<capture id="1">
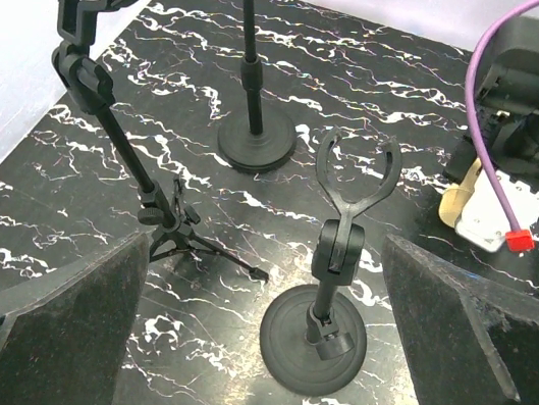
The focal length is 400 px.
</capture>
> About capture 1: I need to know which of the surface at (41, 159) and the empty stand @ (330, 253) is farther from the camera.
The more distant is the surface at (41, 159).
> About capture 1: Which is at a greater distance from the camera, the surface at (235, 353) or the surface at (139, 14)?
The surface at (139, 14) is the more distant one.
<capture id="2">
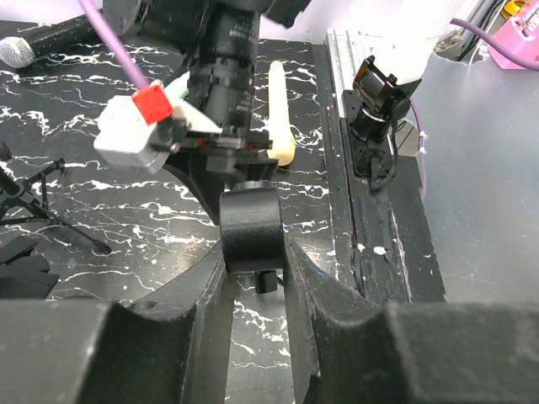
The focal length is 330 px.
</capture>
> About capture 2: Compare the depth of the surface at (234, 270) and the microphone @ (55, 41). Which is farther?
The microphone @ (55, 41) is more distant.
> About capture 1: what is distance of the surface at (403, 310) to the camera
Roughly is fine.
The depth is 13 centimetres.
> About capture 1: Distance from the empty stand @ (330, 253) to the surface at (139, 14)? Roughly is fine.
I'd say 67 centimetres.
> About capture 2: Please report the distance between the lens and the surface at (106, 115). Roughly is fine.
It's 22 centimetres away.
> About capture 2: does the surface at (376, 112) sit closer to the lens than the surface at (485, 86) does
Yes
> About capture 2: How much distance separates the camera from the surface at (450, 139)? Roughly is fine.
Roughly 61 centimetres.
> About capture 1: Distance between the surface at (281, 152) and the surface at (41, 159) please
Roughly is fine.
34 centimetres or so.
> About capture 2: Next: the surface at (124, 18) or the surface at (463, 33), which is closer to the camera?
Pretty sure it's the surface at (124, 18).
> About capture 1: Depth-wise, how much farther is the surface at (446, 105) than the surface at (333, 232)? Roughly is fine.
Roughly 40 centimetres farther from the camera.
